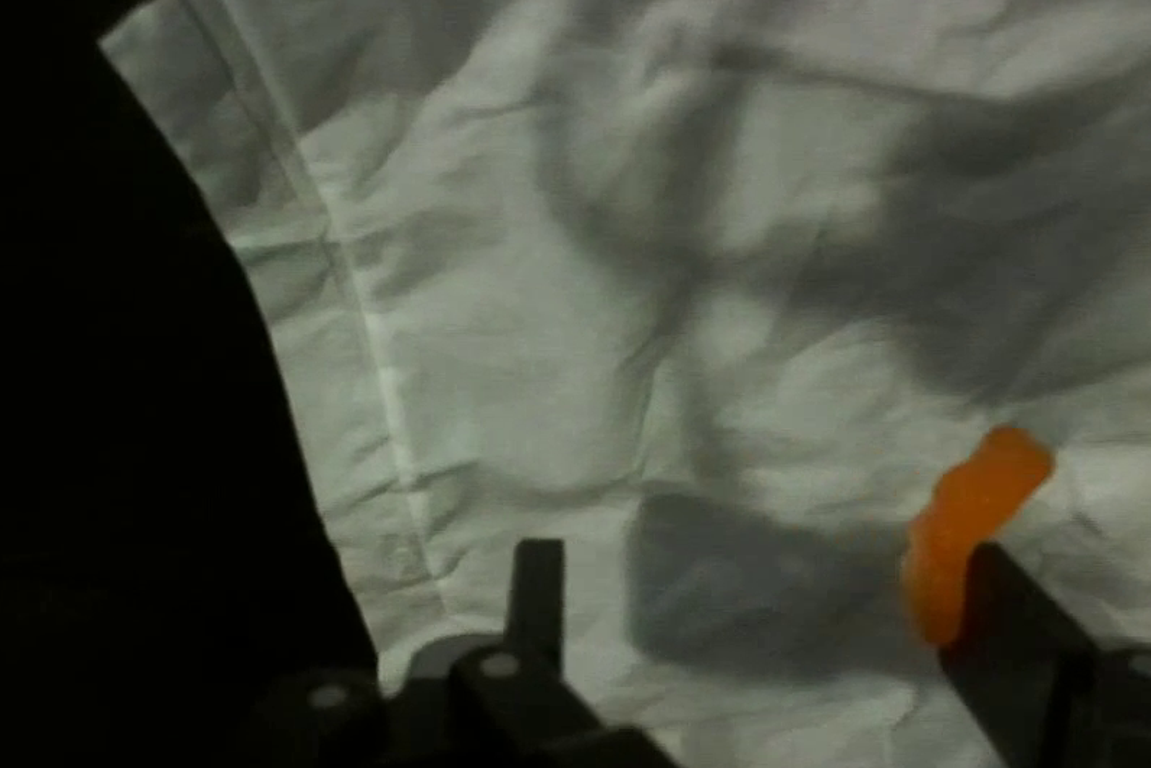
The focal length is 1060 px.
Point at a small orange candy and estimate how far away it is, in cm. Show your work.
Pixel: (989, 483)
Opposite edges: (913, 618), (1019, 430)
Size in the image = √((1019 − 913)² + (618 − 430)²) = 216 px
Physical size ≈ 4.0 cm
Distance = focal length × physical size ÷ size in the image = 1060 × 4.0 ÷ 216 = 19.6 cm
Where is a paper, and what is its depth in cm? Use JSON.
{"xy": [700, 230], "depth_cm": 17.5}
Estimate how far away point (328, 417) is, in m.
0.196
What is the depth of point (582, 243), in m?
0.178
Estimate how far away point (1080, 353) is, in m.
0.185
